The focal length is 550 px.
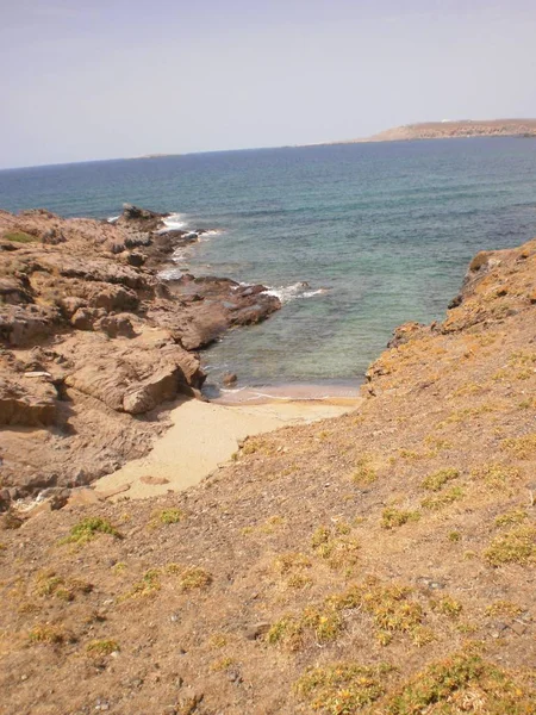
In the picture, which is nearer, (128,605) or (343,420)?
(128,605)

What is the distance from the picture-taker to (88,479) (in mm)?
21828

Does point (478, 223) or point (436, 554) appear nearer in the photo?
point (436, 554)

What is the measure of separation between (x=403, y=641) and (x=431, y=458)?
738 centimetres

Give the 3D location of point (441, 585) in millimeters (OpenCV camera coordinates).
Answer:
(3502, 4609, 11156)

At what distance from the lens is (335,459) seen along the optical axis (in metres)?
18.7

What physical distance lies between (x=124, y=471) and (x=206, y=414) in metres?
5.88

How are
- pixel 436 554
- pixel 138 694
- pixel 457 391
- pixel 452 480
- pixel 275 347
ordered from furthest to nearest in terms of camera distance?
1. pixel 275 347
2. pixel 457 391
3. pixel 452 480
4. pixel 436 554
5. pixel 138 694

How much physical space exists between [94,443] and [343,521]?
1298 cm

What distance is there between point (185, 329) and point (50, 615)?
3105cm

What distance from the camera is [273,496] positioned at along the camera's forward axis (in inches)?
677

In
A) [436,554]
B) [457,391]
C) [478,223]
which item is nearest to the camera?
[436,554]

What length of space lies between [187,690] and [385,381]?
1766 cm

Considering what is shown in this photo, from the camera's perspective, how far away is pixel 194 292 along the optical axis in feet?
169

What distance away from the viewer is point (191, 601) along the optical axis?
41.0ft

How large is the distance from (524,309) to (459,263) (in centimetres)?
3203

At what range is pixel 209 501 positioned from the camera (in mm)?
17906

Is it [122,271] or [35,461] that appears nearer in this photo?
[35,461]

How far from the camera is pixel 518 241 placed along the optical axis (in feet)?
197

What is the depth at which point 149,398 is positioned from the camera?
26922mm

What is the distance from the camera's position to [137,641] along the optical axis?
37.1ft

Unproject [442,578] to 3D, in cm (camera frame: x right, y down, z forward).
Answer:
(359, 455, 1138)

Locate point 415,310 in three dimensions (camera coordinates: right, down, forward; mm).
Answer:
(11830, -3784, 44406)
